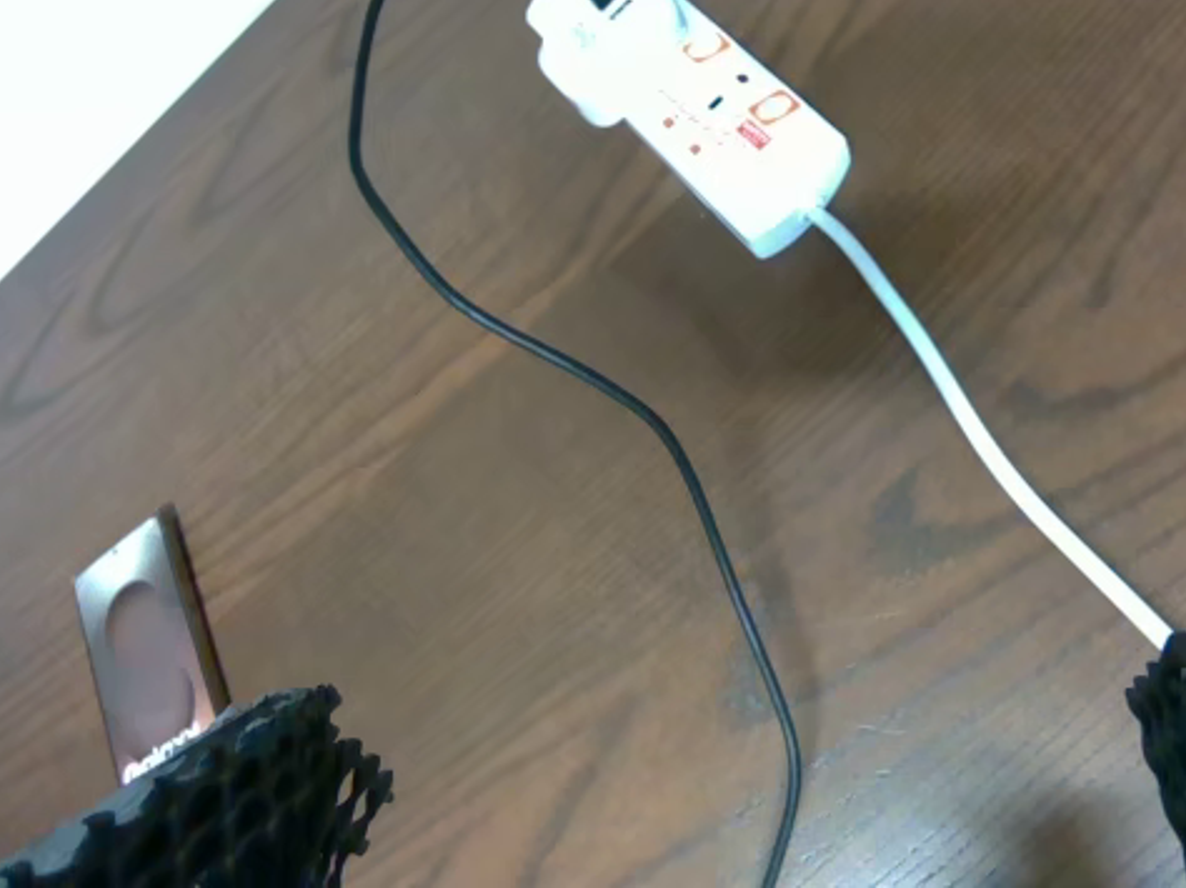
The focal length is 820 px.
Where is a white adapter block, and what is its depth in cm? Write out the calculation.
Position in the image: (641, 58)
Opposite edges: (647, 142), (730, 39)
Apparent size = sqrt((730 - 647)^2 + (142 - 39)^2) = 132 px
Physical size ≈ 6.5 cm
Depth = focal length * physical size / apparent size = 820 * 6.5 / 132 = 40.4 cm
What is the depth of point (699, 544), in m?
0.37
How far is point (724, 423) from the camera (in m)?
0.38
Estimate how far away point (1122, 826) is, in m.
0.29
